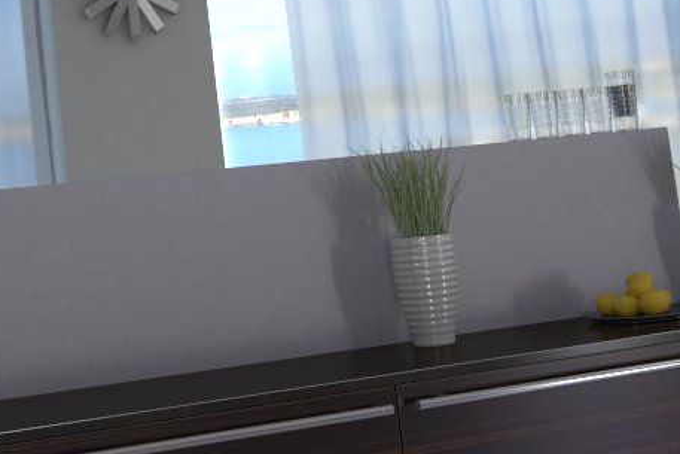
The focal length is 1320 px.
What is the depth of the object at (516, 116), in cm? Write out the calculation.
Edge pixels: (513, 93), (518, 140)
True size ≈ 11.9 cm
Size in the image = √((518 − 513)² + (140 − 93)²) = 47 px
Depth = focal length × true size / size in the image = 1320 × 11.9 / 47 = 334.2 cm
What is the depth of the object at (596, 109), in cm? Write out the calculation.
Edge pixels: (594, 86), (599, 132)
True size ≈ 11.9 cm
Size in the image = √((599 − 594)² + (132 − 86)²) = 46 px
Depth = focal length × true size / size in the image = 1320 × 11.9 / 46 = 341.5 cm
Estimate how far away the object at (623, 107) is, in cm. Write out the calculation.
Edge pixels: (620, 83), (626, 129)
True size ≈ 12.2 cm
Size in the image = √((626 − 620)² + (129 − 83)²) = 46 px
Depth = focal length × true size / size in the image = 1320 × 12.2 / 46 = 350.1 cm
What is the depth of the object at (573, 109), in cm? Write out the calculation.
Edge pixels: (567, 89), (573, 134)
True size ≈ 11.9 cm
Size in the image = √((573 − 567)² + (134 − 89)²) = 45 px
Depth = focal length × true size / size in the image = 1320 × 11.9 / 45 = 349.1 cm
